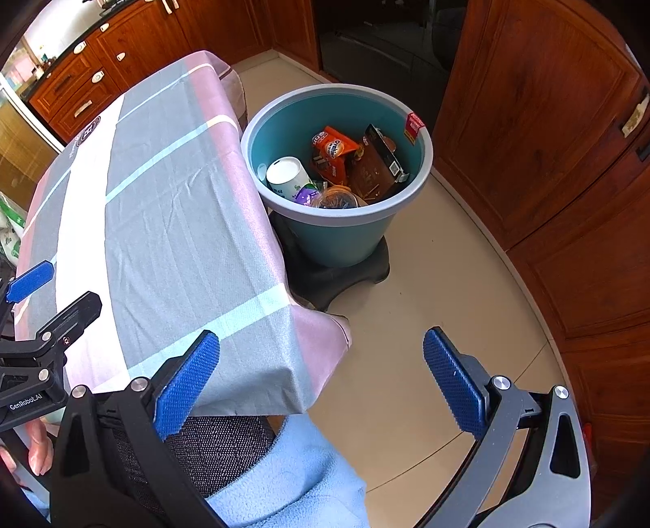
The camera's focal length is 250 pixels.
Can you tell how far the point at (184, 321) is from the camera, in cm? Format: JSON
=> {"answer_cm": 15.7}
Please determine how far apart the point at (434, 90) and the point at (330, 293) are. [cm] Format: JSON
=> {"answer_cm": 55.1}
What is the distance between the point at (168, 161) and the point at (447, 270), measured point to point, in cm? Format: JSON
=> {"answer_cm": 68.2}
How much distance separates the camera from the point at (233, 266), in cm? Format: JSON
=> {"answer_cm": 16.7}
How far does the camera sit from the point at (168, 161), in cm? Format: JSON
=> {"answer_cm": 21.4}
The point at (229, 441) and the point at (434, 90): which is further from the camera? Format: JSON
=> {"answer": "point at (434, 90)"}
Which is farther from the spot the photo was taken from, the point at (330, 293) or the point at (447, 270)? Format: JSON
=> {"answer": "point at (447, 270)"}
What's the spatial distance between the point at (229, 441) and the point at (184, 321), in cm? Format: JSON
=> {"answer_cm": 12.3}
